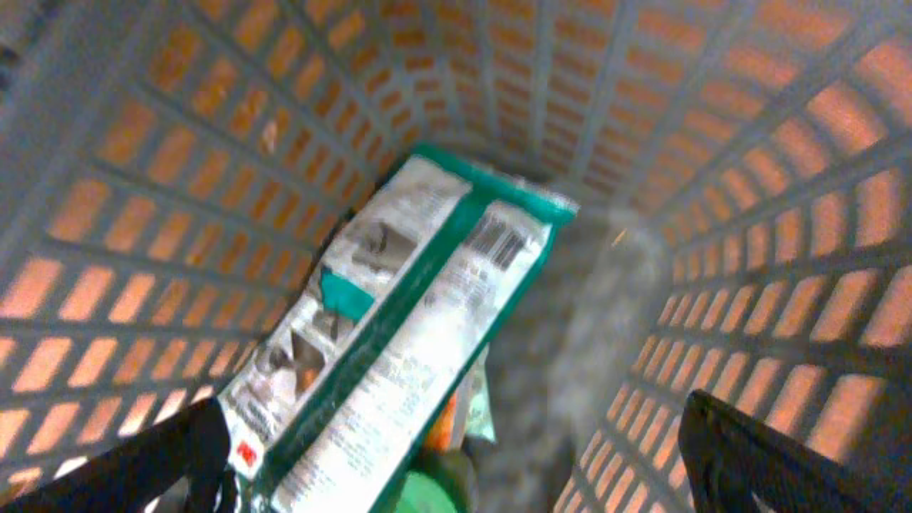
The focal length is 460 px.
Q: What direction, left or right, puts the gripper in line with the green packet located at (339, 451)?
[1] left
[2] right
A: [1]
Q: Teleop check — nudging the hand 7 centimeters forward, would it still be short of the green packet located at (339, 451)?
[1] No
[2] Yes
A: [2]
